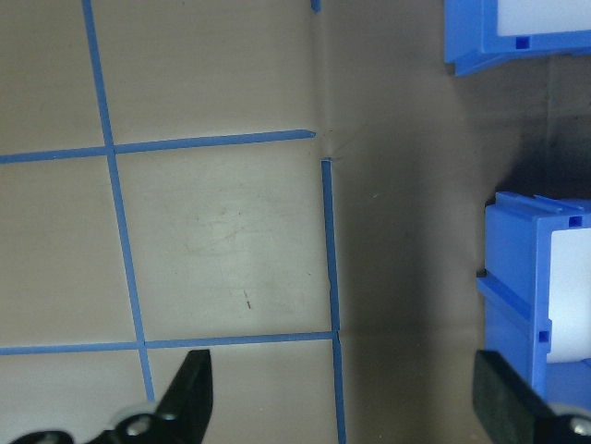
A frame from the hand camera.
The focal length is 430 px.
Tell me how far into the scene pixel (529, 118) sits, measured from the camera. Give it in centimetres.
45.0 cm.

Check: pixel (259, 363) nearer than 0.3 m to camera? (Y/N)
N.

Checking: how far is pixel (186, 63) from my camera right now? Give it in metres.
0.455 m.

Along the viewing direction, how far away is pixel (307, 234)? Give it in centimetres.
48.7 cm.

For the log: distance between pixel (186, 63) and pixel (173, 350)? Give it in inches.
13.2 in.

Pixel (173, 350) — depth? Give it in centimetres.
52.6 cm.

